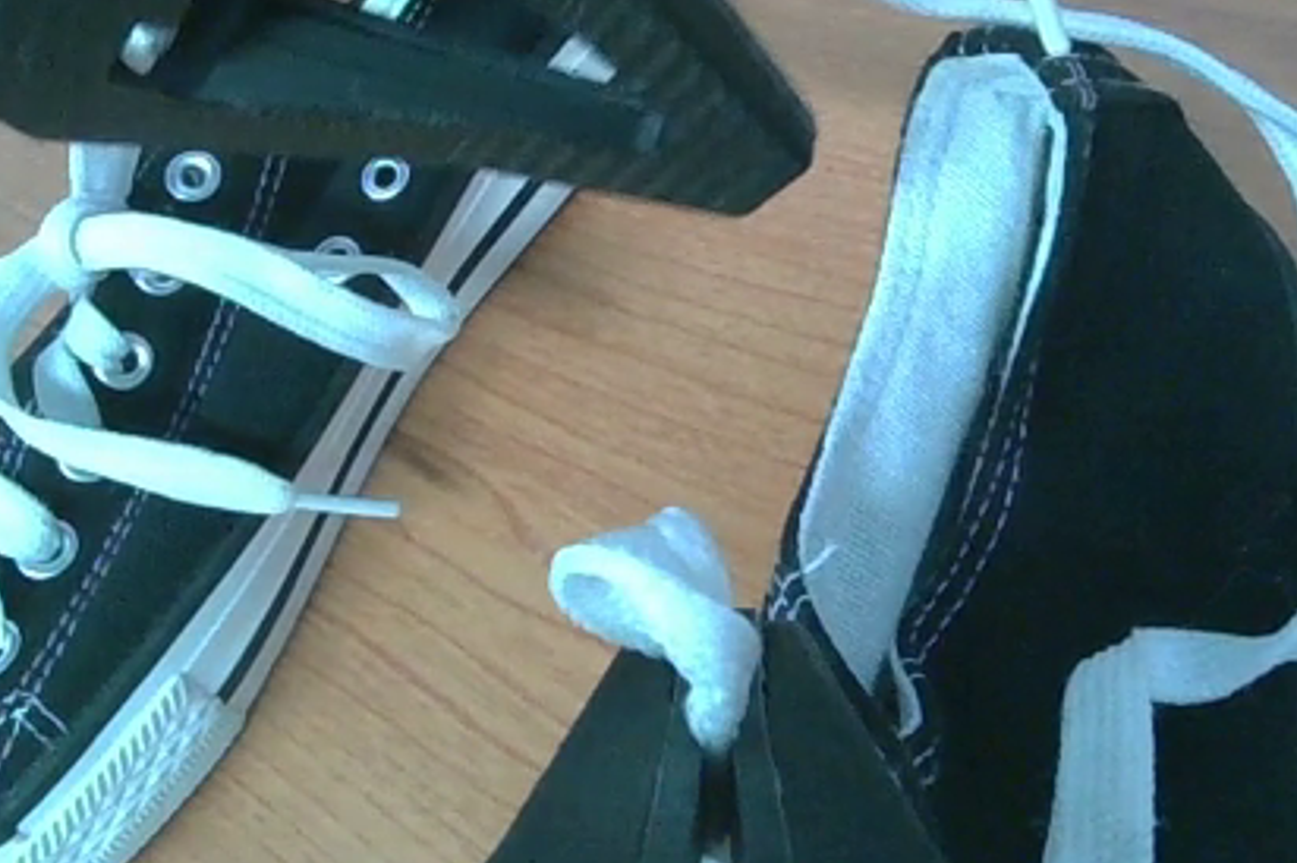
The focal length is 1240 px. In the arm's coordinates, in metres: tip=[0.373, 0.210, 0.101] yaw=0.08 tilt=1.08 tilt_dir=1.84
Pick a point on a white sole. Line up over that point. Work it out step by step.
White sole: at (177, 725)
Spot straight below the gripper: (713, 690)
Offset right in the picture ≈ -0.120 m
Offset up in the picture ≈ 0.023 m, after correcting for the viewing angle (in raw pixels, the point is below the landing spot)
Picture right, in the arm's axes = (cos(yaw), sin(yaw)) = (cos(0.08), sin(0.08)) = (0.997, 0.080)
Picture up, in the arm's axes = (-sin(yaw), cos(yaw)) = (-0.080, 0.997)
Move = offset right * picture right + offset up * picture up = -0.120 * (0.997, 0.080) + 0.023 * (-0.080, 0.997) = (-0.121, 0.013) m
Target = tip + move = (0.373, 0.210) + (-0.121, 0.013) = (0.252, 0.223) m
Distance to move = sqrt((-0.121)^2 + 0.013^2) = 0.122 m
Lined up already (within 0.02 m)? 0.122 >= 0.02, so no
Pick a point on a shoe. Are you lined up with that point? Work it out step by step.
Shoe: at (45, 640)
Spot straight below the gripper: (713, 690)
Offset right in the picture ≈ -0.133 m
Offset up in the picture ≈ 0.032 m
Picture right, in the arm's axes = (cos(yaw), sin(yaw)) = (cos(0.08), sin(0.08)) = (0.997, 0.080)
Picture up, in the arm's axes = (-sin(yaw), cos(yaw)) = (-0.080, 0.997)
Move = offset right * picture right + offset up * picture up = -0.133 * (0.997, 0.080) + 0.032 * (-0.080, 0.997) = (-0.135, 0.021) m
Target = tip + move = (0.373, 0.210) + (-0.135, 0.021) = (0.238, 0.231) m
Distance to move = sqrt((-0.135)^2 + 0.021^2) = 0.137 m
Lined up (within 0.02 m)? 0.137 >= 0.02, so no
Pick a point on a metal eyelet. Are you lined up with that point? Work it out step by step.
Metal eyelet: at (190, 174)
Spot straight below the gripper: (713, 690)
Offset right in the picture ≈ -0.115 m
Offset up in the picture ≈ 0.110 m
Picture right, in the arm's axes = (cos(yaw), sin(yaw)) = (cos(0.08), sin(0.08)) = (0.997, 0.080)
Picture up, in the arm's axes = (-sin(yaw), cos(yaw)) = (-0.080, 0.997)
Move = offset right * picture right + offset up * picture up = -0.115 * (0.997, 0.080) + 0.110 * (-0.080, 0.997) = (-0.123, 0.100) m
Target = tip + move = (0.373, 0.210) + (-0.123, 0.100) = (0.250, 0.310) m
Distance to move = sqrt((-0.123)^2 + 0.100^2) = 0.159 m
Lined up (within 0.02 m)? 0.159 >= 0.02, so no
